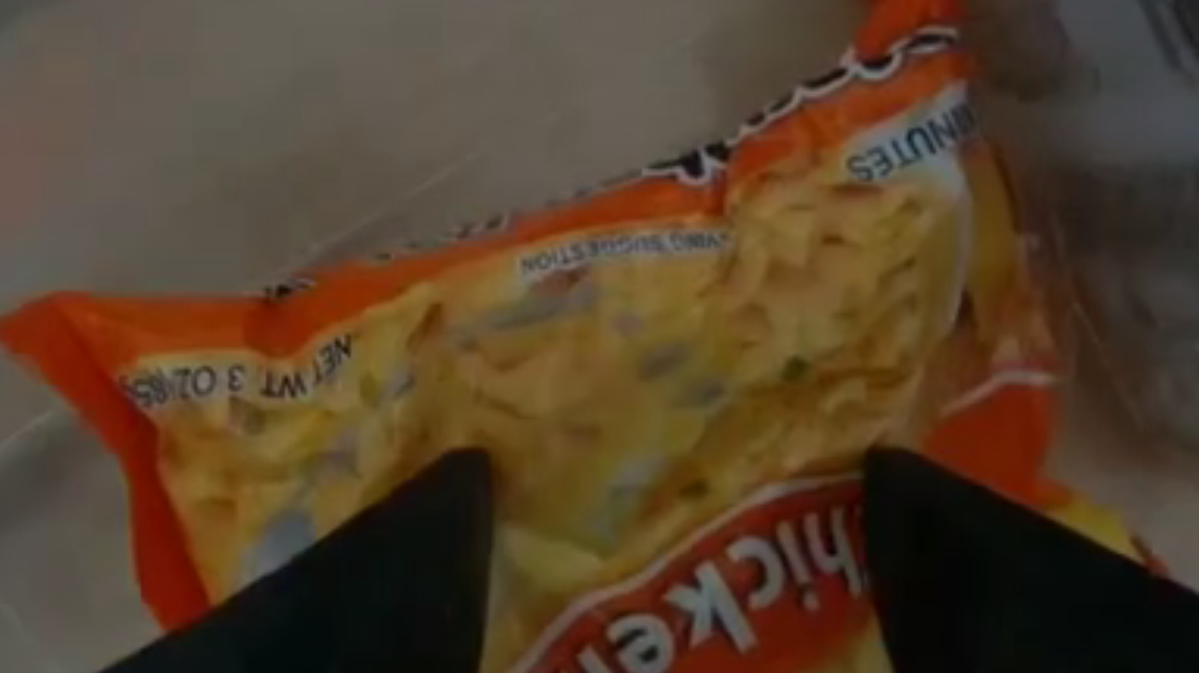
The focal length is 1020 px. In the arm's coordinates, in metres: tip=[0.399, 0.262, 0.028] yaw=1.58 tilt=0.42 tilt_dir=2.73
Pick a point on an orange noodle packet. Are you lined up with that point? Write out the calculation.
Orange noodle packet: pixel (655, 430)
Going straight down, the gripper lands at: (693, 503)
Gap right in the picture ≈ -0.005 m
Gap up in the picture ≈ 0.009 m
Picture right, in the arm's axes = (cos(yaw), sin(yaw)) = (cos(1.58), sin(1.58)) = (-0.009, 1.000)
Picture up, in the arm's axes = (-sin(yaw), cos(yaw)) = (-1.000, -0.009)
Move = gap right * picture right + gap up * picture up = -0.005 * (-0.009, 1.000) + 0.009 * (-1.000, -0.009) = (-0.009, -0.005) m
New position = tip + move = (0.399, 0.262) + (-0.009, -0.005) = (0.390, 0.257) m
Distance to move = sqrt((-0.009)^2 + (-0.005)^2) = 0.010 m
Lined up (within 0.02 m)? 0.010 < 0.02, so yes
